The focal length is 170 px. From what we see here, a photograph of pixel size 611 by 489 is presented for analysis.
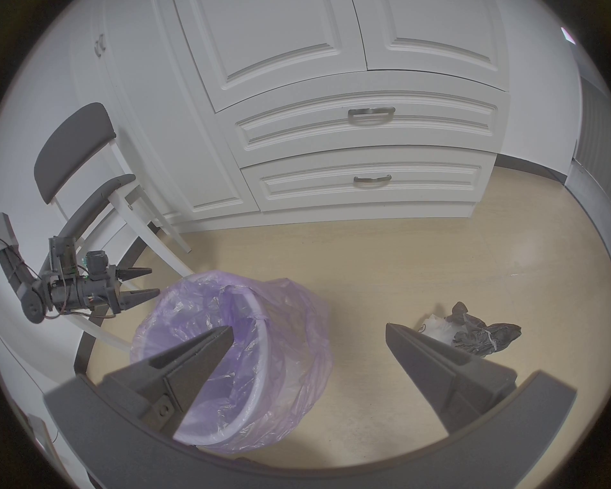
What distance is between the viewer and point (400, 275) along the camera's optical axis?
16.14 inches

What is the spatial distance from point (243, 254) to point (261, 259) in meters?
0.090

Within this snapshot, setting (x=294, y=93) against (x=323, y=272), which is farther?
(x=323, y=272)

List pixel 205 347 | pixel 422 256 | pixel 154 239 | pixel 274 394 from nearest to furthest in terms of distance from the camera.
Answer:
pixel 205 347
pixel 274 394
pixel 154 239
pixel 422 256

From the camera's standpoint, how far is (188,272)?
0.397m

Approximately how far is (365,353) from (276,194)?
52.5cm

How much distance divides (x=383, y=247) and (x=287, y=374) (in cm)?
44.0

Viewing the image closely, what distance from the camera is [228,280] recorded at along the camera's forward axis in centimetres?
21.0

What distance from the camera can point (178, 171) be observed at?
51.4 centimetres

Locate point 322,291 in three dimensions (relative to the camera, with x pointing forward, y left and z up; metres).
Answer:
(0.439, -0.045, -0.126)

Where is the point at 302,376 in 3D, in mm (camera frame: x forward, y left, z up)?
(165, 3, -155)

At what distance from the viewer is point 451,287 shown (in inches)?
13.50

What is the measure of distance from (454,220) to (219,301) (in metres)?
0.736

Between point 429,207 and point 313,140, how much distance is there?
1.416 ft

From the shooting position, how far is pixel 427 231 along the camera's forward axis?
18.80 inches

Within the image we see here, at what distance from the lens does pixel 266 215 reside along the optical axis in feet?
2.107

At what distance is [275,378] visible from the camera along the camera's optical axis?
0.139m

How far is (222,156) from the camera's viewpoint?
0.458 m

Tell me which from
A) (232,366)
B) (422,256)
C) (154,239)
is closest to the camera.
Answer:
(232,366)

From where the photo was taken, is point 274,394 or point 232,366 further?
point 232,366

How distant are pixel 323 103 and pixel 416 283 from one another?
500mm

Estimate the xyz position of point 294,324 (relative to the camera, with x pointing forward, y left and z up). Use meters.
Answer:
(0.198, 0.014, -0.101)

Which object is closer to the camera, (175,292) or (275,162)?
(175,292)
